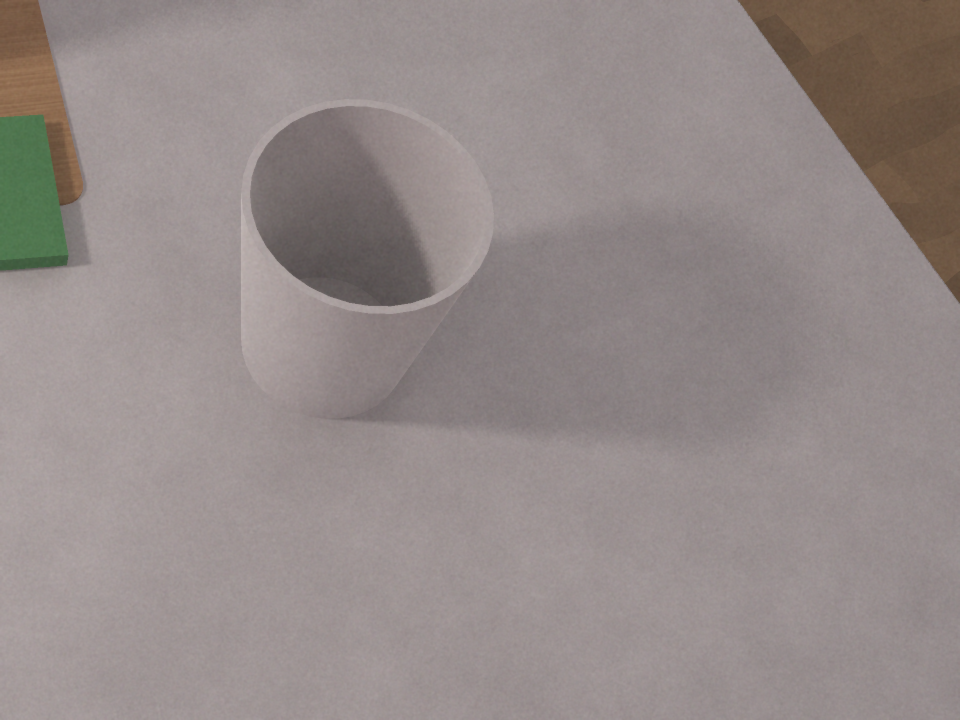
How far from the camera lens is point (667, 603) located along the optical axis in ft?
3.36

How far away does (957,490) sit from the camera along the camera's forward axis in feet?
3.53

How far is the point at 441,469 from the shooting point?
103.4 centimetres

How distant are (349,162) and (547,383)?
0.12 metres

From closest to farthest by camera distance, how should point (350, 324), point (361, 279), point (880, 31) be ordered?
point (350, 324) → point (361, 279) → point (880, 31)

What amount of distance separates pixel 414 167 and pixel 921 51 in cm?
122.8

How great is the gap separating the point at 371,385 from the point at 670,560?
130mm

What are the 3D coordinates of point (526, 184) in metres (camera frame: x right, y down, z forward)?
(0.019, -0.070, 1.108)

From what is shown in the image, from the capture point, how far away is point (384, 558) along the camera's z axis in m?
1.01

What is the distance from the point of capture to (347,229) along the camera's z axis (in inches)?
40.93

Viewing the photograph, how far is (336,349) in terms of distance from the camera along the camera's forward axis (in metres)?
0.97

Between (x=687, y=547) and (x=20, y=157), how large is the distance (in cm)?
29.2

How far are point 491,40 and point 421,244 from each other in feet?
0.49

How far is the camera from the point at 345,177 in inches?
40.05

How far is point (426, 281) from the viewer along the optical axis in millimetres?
1027

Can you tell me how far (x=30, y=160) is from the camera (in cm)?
105.4

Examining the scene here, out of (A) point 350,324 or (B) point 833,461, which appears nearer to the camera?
(A) point 350,324

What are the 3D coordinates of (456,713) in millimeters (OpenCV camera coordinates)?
(-8, 125, 985)

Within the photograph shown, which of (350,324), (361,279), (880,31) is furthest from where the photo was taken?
(880,31)

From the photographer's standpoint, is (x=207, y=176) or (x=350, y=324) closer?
(x=350, y=324)

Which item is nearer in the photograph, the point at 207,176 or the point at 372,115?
the point at 372,115

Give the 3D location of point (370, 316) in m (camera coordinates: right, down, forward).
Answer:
(-0.037, -0.015, 0.947)

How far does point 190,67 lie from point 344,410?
0.17m
